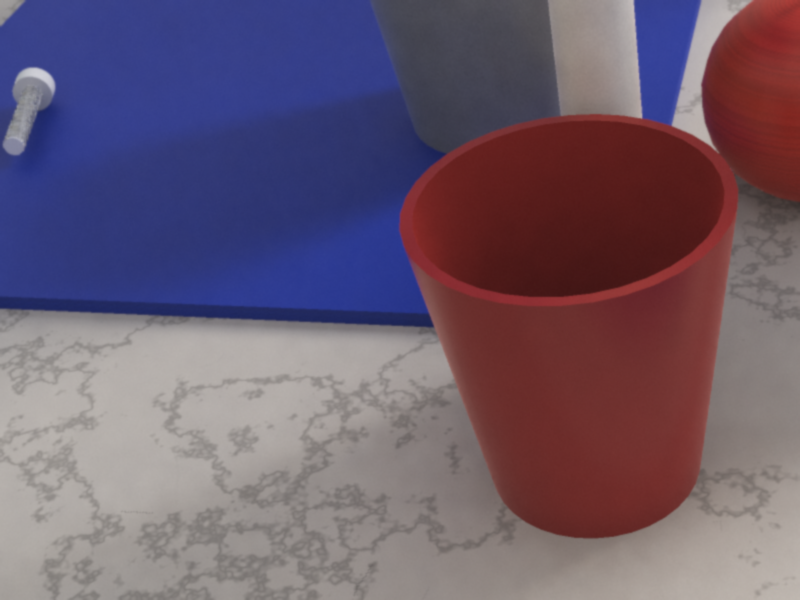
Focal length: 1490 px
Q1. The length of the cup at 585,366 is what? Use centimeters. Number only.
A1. 10.1

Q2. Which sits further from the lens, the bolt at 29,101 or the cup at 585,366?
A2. bolt

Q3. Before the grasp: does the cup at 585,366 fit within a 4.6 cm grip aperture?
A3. No.

